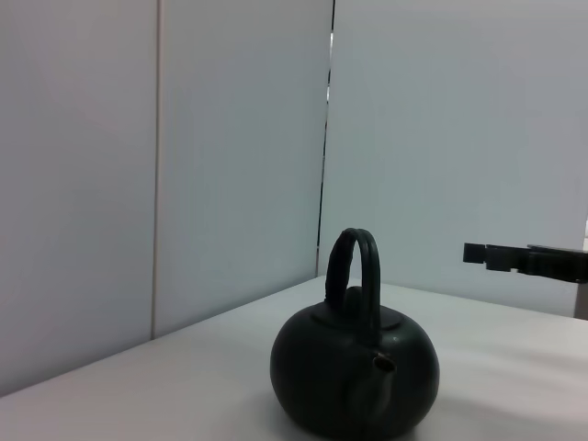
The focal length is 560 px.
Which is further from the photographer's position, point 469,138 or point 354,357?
point 469,138

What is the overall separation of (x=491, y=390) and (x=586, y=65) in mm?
481

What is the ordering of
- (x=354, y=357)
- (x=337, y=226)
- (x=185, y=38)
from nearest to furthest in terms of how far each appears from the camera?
(x=354, y=357) → (x=185, y=38) → (x=337, y=226)

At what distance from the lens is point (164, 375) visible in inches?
20.91

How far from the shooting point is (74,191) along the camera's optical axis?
0.515 meters

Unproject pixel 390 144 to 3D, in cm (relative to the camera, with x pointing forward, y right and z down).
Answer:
(89.0, 16.4, -12.4)

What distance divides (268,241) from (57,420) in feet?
1.400

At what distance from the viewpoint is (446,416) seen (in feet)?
1.550

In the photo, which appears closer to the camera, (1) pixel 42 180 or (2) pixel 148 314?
(1) pixel 42 180

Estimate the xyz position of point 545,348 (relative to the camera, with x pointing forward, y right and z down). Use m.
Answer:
(0.648, 0.295, 0.145)

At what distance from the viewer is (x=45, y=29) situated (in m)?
0.471

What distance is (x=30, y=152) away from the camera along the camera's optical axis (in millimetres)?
473

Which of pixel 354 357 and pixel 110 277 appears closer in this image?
pixel 354 357

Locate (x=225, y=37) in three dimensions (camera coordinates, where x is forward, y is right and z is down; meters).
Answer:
(0.677, -0.075, -0.223)

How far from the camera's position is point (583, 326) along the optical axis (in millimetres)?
740

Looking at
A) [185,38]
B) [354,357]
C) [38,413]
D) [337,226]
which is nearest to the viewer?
[354,357]

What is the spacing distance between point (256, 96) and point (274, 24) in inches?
4.19

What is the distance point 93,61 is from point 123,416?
0.314 m

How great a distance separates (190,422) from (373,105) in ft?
1.993

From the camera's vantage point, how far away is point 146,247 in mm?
603

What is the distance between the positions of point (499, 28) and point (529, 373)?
0.488 metres

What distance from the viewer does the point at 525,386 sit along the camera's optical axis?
54.2 centimetres

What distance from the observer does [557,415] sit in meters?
0.483
